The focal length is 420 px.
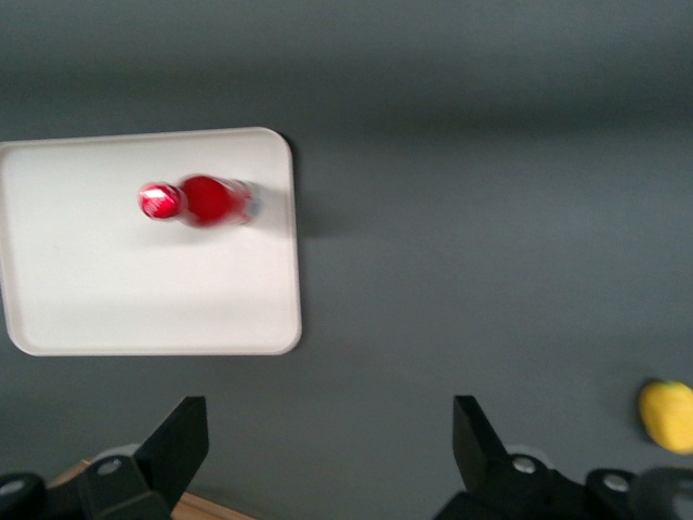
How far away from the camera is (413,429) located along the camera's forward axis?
1.668 feet

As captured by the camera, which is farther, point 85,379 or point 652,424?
point 85,379

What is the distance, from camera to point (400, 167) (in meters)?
0.473

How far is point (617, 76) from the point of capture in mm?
447

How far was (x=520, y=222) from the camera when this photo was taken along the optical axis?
47.1 cm

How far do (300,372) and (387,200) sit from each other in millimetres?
230

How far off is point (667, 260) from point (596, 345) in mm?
123

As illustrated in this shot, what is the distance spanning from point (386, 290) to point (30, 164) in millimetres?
454

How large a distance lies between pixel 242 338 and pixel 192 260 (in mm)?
111

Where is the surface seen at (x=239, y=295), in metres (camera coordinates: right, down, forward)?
(-0.134, 0.041, 0.501)

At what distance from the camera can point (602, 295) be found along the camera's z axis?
47.5 cm

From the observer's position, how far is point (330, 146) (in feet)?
1.558

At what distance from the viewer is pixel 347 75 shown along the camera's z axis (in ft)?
1.526

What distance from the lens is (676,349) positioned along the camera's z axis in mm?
478

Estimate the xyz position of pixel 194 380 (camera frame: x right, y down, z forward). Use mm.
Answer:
(-196, 150, 518)

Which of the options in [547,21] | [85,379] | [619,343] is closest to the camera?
[547,21]

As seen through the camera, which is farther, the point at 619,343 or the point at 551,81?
the point at 619,343

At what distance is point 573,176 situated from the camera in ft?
1.514

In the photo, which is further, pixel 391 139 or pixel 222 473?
pixel 222 473

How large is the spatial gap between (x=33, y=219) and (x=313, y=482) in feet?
1.566

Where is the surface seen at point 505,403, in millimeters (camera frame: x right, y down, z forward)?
(184, 171, 498)

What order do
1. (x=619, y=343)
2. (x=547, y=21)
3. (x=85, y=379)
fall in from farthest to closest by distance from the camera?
(x=85, y=379) > (x=619, y=343) > (x=547, y=21)

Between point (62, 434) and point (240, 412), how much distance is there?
0.242 metres
